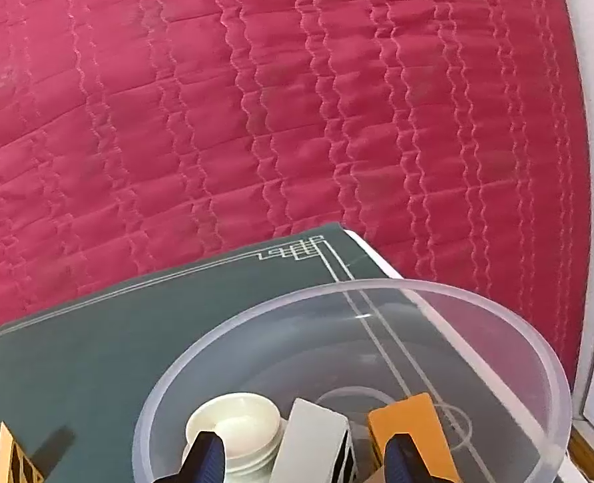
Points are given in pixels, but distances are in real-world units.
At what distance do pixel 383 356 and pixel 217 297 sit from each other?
21.4 centimetres

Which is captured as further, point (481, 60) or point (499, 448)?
point (481, 60)

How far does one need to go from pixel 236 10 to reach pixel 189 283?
370 millimetres

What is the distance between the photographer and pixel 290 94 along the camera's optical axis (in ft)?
1.75

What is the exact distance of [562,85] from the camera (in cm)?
57.8

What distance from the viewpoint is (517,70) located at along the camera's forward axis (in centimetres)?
56.0

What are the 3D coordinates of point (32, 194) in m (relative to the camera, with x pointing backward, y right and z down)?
(-0.503, -0.377, -0.089)

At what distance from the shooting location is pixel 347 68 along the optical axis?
533 mm

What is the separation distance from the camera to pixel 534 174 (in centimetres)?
60.8

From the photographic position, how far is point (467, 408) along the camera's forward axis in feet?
0.65

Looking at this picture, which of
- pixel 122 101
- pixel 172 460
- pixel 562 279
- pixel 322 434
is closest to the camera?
pixel 322 434

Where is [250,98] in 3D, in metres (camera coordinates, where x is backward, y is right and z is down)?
(-0.524, -0.061, -0.194)

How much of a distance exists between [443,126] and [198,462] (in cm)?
58.5

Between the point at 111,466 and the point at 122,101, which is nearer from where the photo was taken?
the point at 111,466

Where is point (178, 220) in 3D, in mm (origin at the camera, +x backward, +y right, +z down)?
(-550, -161, -32)

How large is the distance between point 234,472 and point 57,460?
0.15 metres

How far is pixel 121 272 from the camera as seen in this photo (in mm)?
549

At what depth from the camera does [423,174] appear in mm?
584

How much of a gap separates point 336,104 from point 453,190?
21.6 cm

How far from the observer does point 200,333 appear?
0.35 metres

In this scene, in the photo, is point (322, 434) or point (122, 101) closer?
point (322, 434)

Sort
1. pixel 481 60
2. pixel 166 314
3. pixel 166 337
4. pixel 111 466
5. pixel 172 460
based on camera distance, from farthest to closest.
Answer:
1. pixel 481 60
2. pixel 166 314
3. pixel 166 337
4. pixel 111 466
5. pixel 172 460
